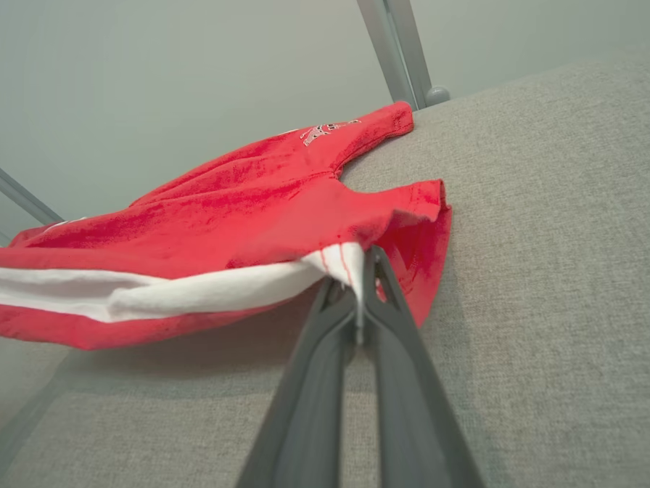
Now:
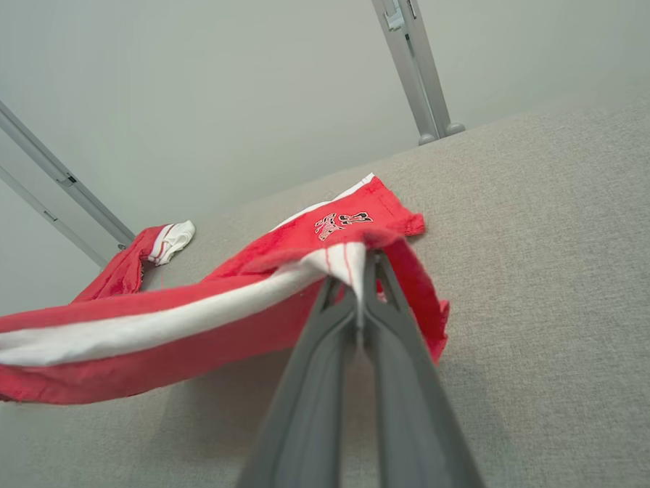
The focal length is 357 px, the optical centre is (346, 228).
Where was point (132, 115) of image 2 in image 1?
[33, 74]
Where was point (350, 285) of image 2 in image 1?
on the gripper
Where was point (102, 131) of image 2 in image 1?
[1, 96]
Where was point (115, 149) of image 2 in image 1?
[21, 117]
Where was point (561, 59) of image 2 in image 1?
[576, 11]
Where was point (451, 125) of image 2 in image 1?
[432, 91]
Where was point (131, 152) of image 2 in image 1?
[40, 122]
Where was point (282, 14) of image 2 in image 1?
out of view
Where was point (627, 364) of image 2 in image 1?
out of view
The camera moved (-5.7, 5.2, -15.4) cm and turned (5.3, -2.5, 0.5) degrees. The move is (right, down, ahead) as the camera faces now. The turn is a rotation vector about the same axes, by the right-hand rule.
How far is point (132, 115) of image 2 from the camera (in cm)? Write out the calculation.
In image 1: (33, 74)
Lens distortion: too large to triangulate
Depth ≈ 89.1 cm
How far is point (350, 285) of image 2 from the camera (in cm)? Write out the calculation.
In image 1: it moves with the camera, so can't triangulate
Depth ≈ 8.9 cm
